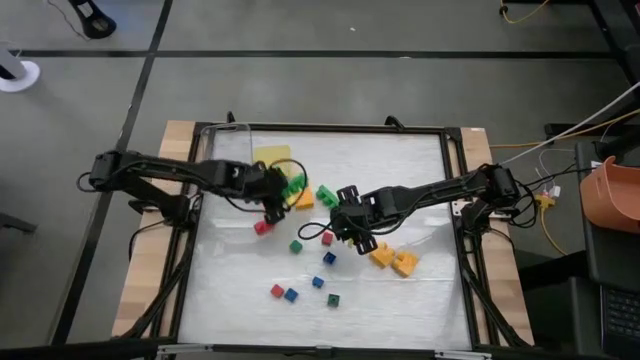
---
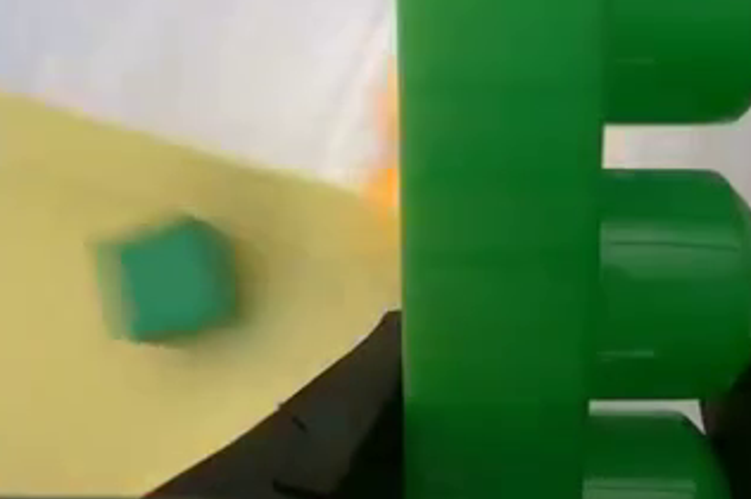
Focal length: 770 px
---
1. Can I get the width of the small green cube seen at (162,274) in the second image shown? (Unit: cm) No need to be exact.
Approximately 4 cm.
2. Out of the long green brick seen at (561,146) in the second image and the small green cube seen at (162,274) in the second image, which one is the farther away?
The small green cube.
